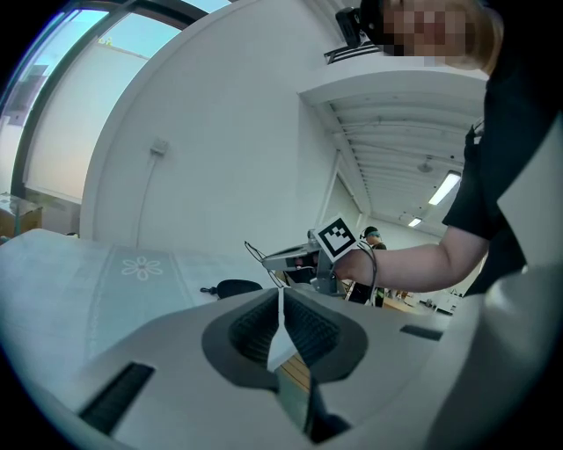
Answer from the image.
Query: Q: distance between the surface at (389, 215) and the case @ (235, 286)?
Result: Estimated: 4886 millimeters.
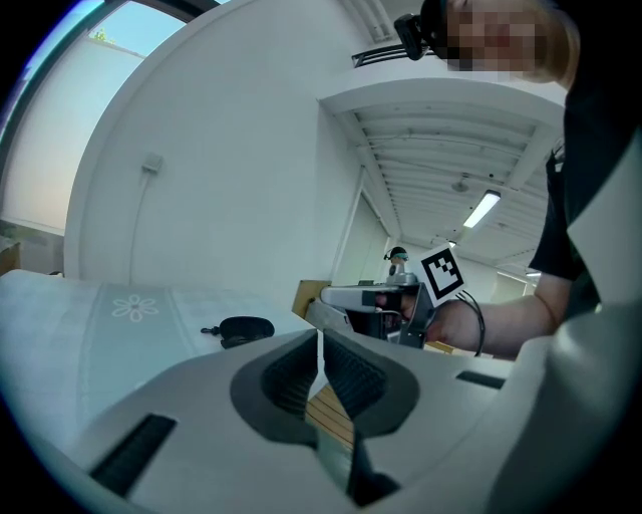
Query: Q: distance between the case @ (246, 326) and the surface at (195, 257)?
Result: Estimated: 590 millimeters.
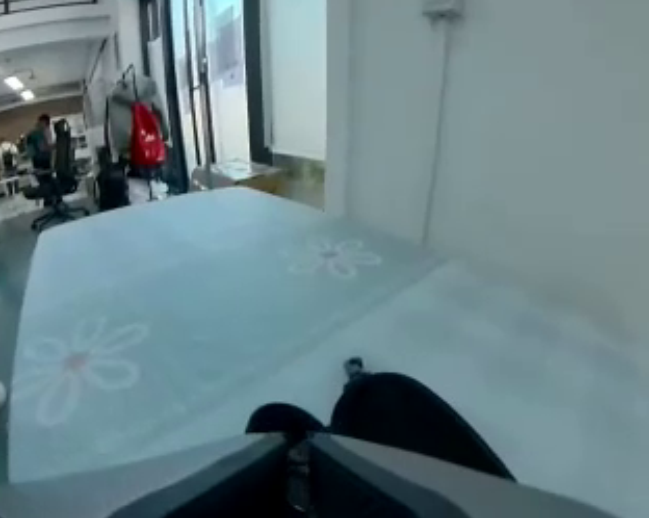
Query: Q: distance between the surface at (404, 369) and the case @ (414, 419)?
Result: Estimated: 89 millimeters.
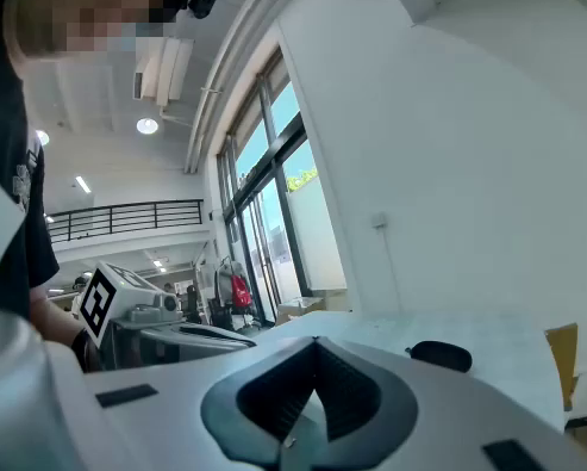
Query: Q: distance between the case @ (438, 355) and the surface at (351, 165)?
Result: Estimated: 1157 millimeters.
